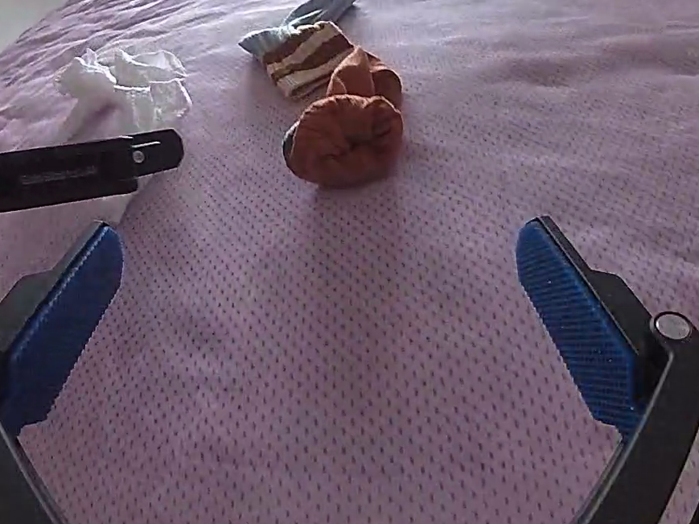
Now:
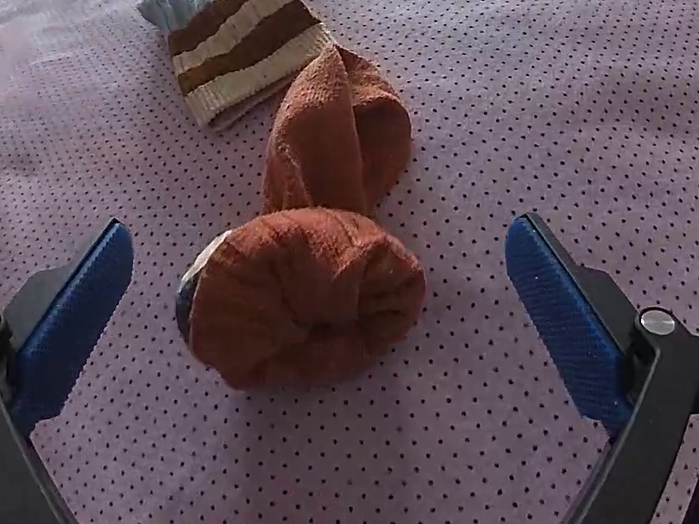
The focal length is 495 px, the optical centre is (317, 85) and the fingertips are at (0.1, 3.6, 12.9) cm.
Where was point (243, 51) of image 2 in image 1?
[310, 61]
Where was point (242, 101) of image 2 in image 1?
[310, 83]
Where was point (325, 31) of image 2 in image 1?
[356, 46]
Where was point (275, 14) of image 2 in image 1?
[328, 41]
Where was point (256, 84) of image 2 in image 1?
[317, 76]
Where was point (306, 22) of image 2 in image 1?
[346, 45]
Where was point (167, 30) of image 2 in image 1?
[261, 53]
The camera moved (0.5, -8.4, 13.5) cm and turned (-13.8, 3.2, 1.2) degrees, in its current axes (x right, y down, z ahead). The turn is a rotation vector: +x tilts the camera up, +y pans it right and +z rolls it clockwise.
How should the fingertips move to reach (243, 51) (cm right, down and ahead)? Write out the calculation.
Match in image 1: (310, 61)
Lens distortion: small
Without the rotation = (310, 61) rotated by (13.8, -3.2, -1.2) degrees = (279, -62)
Parallax in y = -62 - 51 = -113 px
Pixels from centre = -62 - 85 = -147 px
Depth = (focal length × move down - pixels from centre × move ahead) / parallax = (495 × (-8.4) - (-147) × 13.5) / (-113) = (-4158 - (-1984.5)) / (-113) = -2173.5 / (-113) = 19.2 cm
Right of the camera = (x - centre x) × depth / focal length = (243 - 317) × 19.2 / 495 = -2.9 cm
Down from the camera = (y - centre y) × depth / focal length = (51 - 85) × 19.2 / 495 = -1.3 cm
From the fingertips = (right, down, depth) - fingertips = (-2.9, -1.3, 19.2) - (0.1, 3.6, 12.9) = (-3.0, -4.9, 6.3) cm
Between the fingers? no
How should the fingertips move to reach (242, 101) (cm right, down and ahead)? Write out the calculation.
Match in image 1: (310, 83)
Lens distortion: small
Without the rotation = (310, 83) rotated by (13.8, -3.2, -1.2) degrees = (280, -38)
Parallax in y = -38 - 101 = -139 px
Pixels from centre = -38 - 85 = -123 px
Depth = (focal length × move down - pixels from centre × move ahead) / parallax = (495 × (-8.4) - (-123) × 13.5) / (-139) = (-4158 - (-1660.5)) / (-139) = -2497.5 / (-139) = 18.0 cm
Right of the camera = (x - centre x) × depth / focal length = (242 - 317) × 18.0 / 495 = -2.7 cm
Down from the camera = (y - centre y) × depth / focal length = (101 - 85) × 18.0 / 495 = 0.6 cm
From the fingertips = (right, down, depth) - fingertips = (-2.7, 0.6, 18.0) - (0.1, 3.6, 12.9) = (-2.8, -3.0, 5.1) cm
Between the fingers? no
